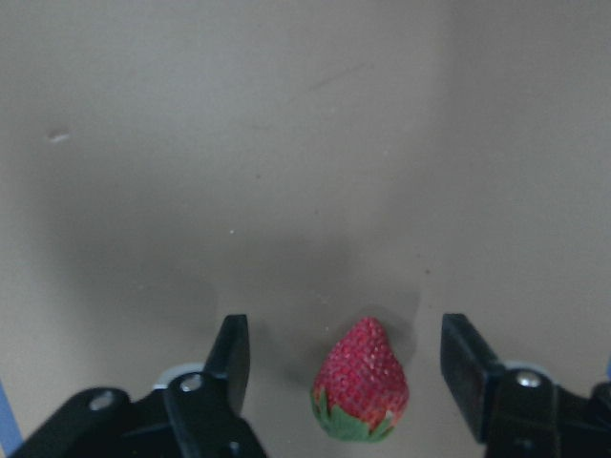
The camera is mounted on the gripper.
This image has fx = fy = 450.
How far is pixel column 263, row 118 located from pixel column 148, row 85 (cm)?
3.4 cm
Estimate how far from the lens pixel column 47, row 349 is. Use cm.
16.2 cm
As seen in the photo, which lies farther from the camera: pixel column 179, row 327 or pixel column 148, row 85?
Pixel column 179, row 327
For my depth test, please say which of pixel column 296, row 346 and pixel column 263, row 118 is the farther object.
Pixel column 296, row 346
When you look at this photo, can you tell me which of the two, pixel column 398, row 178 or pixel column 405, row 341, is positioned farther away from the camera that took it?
Pixel column 405, row 341
